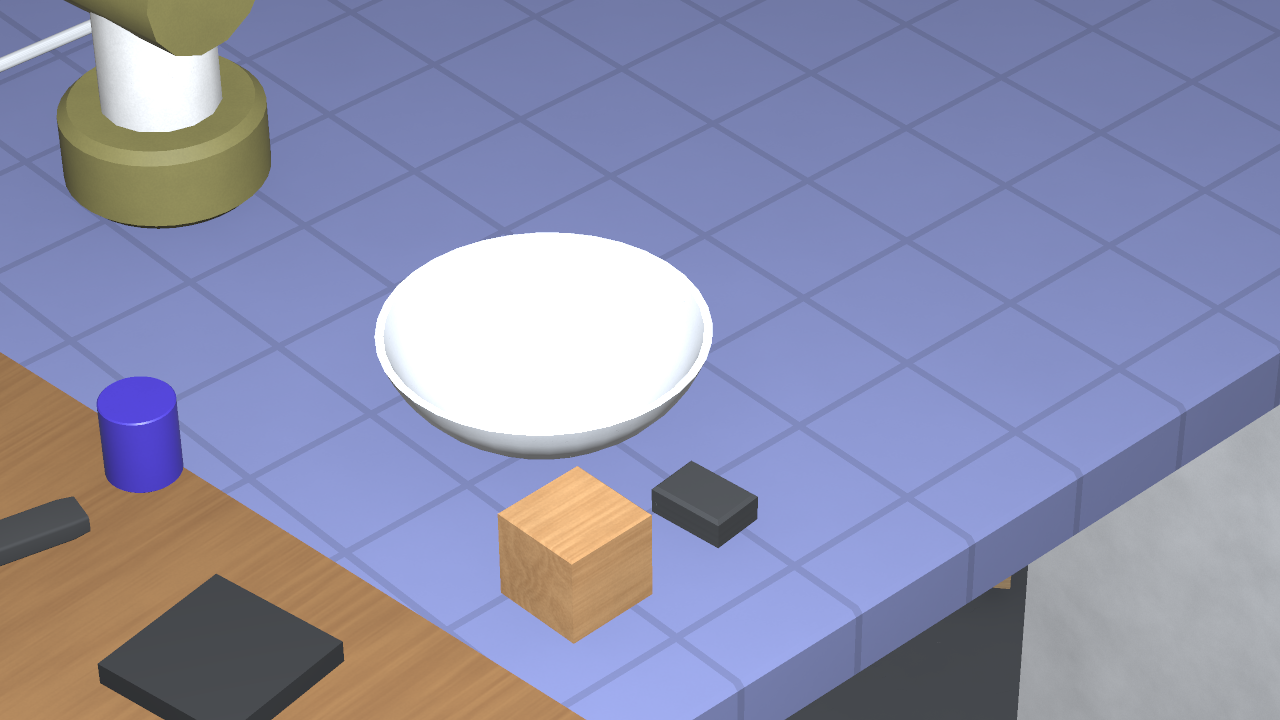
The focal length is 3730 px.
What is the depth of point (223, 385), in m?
1.323
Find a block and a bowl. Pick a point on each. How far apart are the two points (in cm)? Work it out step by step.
Block: at (704, 504), depth: about 124.9 cm
Bowl: at (544, 343), depth: about 133.4 cm
Offset in the image plane: about 7.8 cm
Depth offset = 133.4 - 124.9 = 8.5 cm
Total distance = sqrt(offset in the image plane^2 + depth offset^2) = sqrt(7.8^2 + 8.5^2) = 11.5 cm
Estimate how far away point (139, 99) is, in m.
1.380
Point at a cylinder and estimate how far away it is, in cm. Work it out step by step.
Position in the image: (140, 434)
Opposite edges: (133, 377), (146, 492)
Size in the image = sqrt((146 - 133)^2 + (492 - 377)^2) = 116 px
Actual size: about 3.9 cm
Depth = focal length * actual size / size in the image = 3730 * 3.9 / 116 = 125.4 cm
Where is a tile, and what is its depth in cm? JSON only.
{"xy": [221, 658], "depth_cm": 119.5}
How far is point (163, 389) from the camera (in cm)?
127.1
